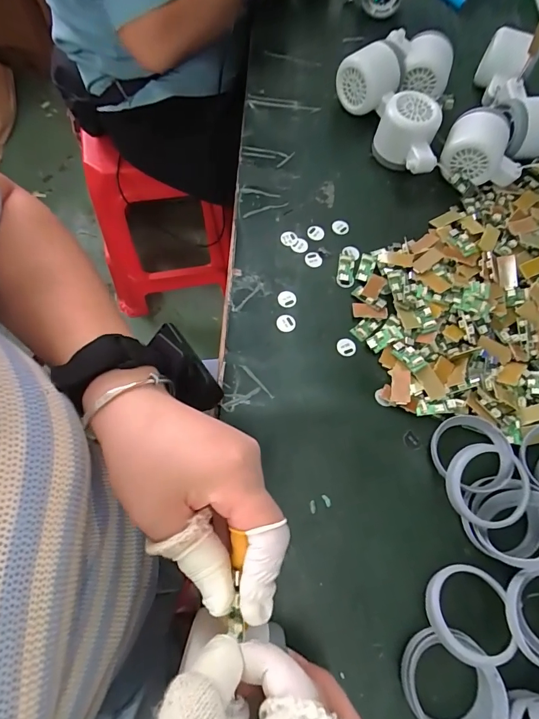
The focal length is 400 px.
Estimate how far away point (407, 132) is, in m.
0.406
